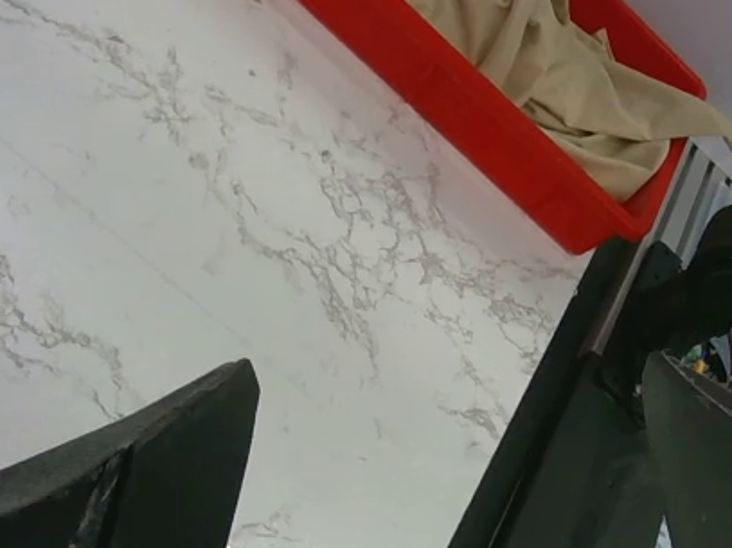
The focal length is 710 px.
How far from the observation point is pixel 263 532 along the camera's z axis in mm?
393

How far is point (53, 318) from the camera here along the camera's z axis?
39.8cm

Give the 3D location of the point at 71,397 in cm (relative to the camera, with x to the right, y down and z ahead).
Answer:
(-15.1, 6.5, 38.4)

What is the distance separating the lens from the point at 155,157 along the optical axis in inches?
18.59

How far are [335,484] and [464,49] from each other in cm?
36.9

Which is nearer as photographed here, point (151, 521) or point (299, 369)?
point (151, 521)

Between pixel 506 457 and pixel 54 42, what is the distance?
40.8 centimetres

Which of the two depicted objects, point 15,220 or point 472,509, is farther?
point 472,509

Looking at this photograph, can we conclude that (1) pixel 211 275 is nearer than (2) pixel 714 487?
No

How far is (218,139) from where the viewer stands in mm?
501

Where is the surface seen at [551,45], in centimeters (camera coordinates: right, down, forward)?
(16.0, -19.8, 59.6)

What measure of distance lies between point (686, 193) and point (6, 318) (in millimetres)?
662

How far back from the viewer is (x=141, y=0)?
527 millimetres

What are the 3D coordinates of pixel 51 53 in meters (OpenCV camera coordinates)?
(-0.198, -0.140, 0.473)

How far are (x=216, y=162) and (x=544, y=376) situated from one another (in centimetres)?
28.8

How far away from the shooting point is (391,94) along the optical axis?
1.975ft

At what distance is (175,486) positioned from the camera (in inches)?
4.33

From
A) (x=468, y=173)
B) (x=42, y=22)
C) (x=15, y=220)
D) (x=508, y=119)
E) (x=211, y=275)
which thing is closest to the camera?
(x=15, y=220)

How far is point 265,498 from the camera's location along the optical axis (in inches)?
15.83

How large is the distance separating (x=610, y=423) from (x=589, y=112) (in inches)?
11.25

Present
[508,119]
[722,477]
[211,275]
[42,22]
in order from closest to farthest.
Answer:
[722,477]
[211,275]
[42,22]
[508,119]

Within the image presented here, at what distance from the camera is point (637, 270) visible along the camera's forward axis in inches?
25.06

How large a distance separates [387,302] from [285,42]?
0.758ft
